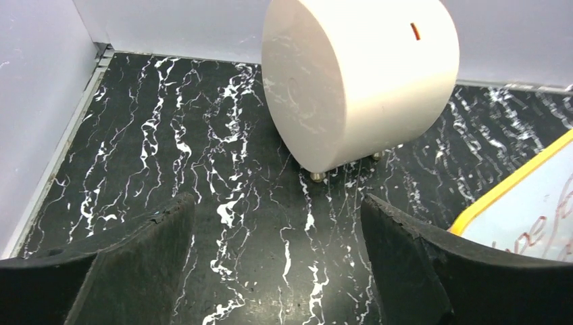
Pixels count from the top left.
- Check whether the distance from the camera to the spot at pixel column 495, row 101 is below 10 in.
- no
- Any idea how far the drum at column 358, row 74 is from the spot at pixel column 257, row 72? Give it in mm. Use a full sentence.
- The estimated distance from the spot at pixel column 257, row 72 to the drum at column 358, row 74 is 355 mm.
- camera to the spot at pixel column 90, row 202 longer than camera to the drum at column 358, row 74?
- yes
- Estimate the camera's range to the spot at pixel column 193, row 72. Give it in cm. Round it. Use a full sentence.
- The estimated depth of the spot at pixel column 193, row 72 from the camera is 59 cm.
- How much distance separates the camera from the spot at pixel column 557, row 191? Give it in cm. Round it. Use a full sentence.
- Seen from the camera, the spot at pixel column 557, row 191 lies at a depth of 26 cm.
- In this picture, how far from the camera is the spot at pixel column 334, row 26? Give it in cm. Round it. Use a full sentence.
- Relative to the camera, the spot at pixel column 334, row 26 sits at a depth of 30 cm.
